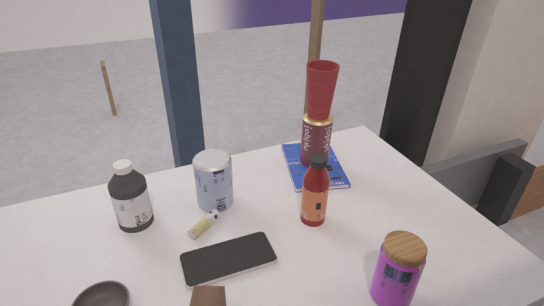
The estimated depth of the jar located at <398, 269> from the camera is 50 cm.
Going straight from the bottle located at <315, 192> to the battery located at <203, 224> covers 21 cm.
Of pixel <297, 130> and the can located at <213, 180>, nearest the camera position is the can located at <213, 180>.
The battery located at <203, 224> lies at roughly 67 cm from the camera.
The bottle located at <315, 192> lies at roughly 65 cm from the camera.
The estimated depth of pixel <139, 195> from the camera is 65 cm.
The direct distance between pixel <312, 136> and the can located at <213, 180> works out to 24 cm.
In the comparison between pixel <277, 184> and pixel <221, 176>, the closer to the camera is pixel <221, 176>.
